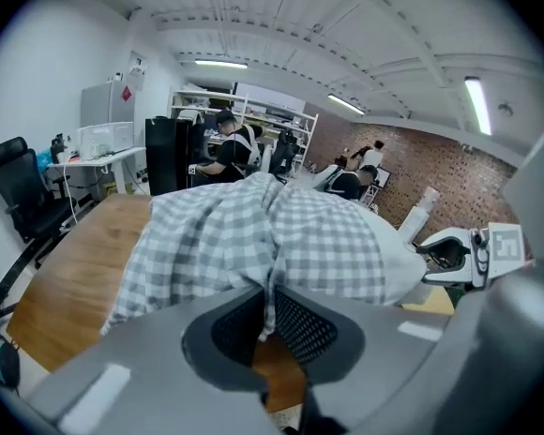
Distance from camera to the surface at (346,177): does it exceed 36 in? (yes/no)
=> yes
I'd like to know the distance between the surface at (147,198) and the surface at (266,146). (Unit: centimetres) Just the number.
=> 118.5
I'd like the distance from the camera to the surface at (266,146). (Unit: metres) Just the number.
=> 1.330
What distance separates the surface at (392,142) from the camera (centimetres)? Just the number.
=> 263.1
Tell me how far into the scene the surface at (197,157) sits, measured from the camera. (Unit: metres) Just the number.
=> 1.914
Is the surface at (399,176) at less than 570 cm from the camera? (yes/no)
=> yes
